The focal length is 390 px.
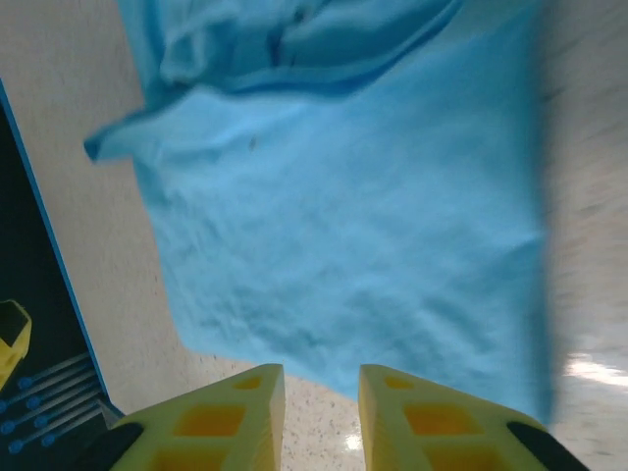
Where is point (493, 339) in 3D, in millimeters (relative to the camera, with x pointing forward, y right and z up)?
(153, 71, -40)

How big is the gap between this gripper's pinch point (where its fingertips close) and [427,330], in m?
0.089

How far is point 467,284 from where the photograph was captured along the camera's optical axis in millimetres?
155

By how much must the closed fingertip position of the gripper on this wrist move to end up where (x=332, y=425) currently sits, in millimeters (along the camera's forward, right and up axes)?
(155, 9, -86)

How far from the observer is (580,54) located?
0.371 feet

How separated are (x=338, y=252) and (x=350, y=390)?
0.237 feet

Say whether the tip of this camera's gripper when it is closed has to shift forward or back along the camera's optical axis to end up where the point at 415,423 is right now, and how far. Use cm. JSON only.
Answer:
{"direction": "back", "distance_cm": 2.3}

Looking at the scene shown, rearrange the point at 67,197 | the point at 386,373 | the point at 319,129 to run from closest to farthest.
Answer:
the point at 386,373 < the point at 319,129 < the point at 67,197

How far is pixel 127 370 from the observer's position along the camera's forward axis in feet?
1.716

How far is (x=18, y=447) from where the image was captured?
1.988 feet

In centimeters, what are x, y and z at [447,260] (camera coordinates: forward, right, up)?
(15.8, 5.4, -0.9)

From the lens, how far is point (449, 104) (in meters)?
0.136

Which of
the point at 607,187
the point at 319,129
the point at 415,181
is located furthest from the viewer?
the point at 319,129

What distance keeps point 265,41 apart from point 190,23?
0.049 meters

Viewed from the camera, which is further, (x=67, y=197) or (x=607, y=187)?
(x=67, y=197)

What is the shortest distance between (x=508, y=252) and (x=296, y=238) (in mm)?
105

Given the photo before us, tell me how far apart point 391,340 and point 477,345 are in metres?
0.039

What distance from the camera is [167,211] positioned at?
261 millimetres

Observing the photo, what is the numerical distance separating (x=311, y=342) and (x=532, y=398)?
10.8 centimetres

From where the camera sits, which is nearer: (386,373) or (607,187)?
(386,373)

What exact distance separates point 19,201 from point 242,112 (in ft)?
1.950

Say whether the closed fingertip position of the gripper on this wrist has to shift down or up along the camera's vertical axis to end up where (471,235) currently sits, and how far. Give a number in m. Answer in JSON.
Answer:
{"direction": "up", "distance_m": 0.036}

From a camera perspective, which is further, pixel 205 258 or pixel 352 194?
pixel 205 258

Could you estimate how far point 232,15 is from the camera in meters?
0.178

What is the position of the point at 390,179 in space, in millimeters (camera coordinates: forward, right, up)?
(165, 32, 26)

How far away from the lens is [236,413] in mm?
69

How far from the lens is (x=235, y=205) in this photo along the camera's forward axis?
22.5 centimetres
